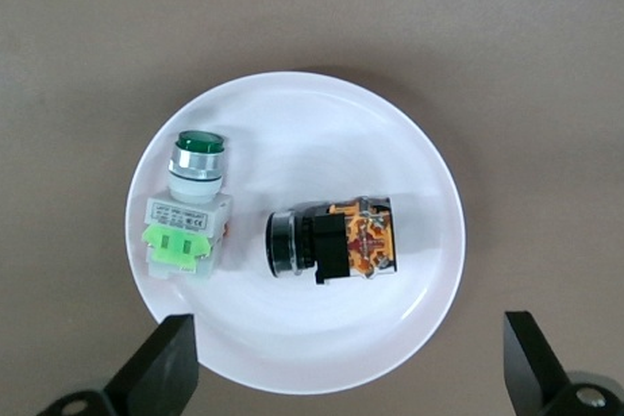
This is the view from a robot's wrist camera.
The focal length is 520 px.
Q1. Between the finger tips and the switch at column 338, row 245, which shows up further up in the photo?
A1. The switch at column 338, row 245 is further up in the photo.

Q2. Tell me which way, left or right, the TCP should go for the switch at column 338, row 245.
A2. It's left for the switch at column 338, row 245.

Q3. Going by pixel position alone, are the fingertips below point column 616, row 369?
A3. No.

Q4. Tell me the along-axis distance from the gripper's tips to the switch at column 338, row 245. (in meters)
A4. 0.109 m forward.

